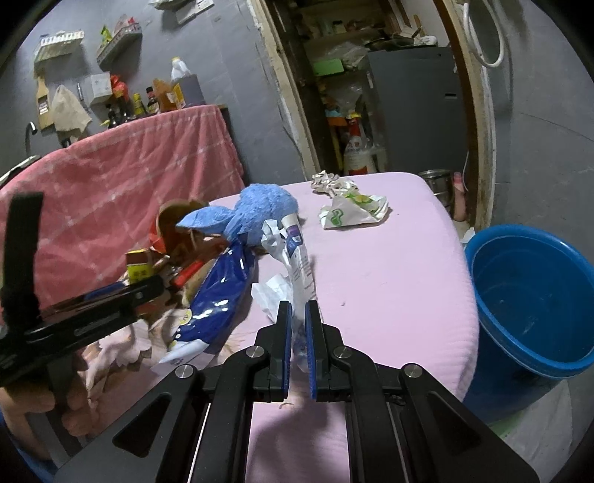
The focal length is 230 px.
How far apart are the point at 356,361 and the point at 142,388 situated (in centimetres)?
18.0

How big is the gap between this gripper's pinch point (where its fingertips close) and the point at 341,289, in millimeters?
46

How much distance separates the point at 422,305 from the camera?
0.414ft

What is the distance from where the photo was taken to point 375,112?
1.056 m

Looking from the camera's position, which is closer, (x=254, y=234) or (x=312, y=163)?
(x=254, y=234)

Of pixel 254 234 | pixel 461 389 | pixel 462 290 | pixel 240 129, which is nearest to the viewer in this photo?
pixel 461 389

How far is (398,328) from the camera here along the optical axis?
0.119 meters

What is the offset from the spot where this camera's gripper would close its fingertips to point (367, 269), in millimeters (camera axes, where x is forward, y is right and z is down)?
(42, 56, -20)

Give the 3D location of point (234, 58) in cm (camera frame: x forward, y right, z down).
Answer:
(58.4, -21.5, -67.6)

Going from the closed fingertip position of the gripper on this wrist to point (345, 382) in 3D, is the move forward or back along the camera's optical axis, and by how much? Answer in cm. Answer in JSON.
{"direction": "back", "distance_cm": 6.3}

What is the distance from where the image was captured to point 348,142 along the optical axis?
59.85 inches

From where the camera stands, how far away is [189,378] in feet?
0.199

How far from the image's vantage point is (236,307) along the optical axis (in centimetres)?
16.0

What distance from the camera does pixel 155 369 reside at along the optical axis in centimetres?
15.3

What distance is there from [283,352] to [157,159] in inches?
20.11

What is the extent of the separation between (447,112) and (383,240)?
1136 mm

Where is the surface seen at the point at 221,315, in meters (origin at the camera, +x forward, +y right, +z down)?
(0.151, -0.052, 0.048)

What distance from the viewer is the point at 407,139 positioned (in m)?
0.943

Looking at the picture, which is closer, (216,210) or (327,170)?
(216,210)

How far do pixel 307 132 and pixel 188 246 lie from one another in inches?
26.51

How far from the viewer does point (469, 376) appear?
0.087 metres

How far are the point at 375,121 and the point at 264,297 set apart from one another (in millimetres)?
1355

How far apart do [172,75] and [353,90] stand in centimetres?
147.1

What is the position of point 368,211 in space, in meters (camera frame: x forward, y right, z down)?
(0.219, 0.074, -0.037)

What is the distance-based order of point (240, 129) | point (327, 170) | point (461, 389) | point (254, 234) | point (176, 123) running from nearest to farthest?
point (461, 389) → point (254, 234) → point (176, 123) → point (240, 129) → point (327, 170)

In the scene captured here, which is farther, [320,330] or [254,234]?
[254,234]

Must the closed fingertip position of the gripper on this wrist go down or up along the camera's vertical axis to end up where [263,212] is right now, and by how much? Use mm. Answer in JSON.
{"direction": "up", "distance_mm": 71}
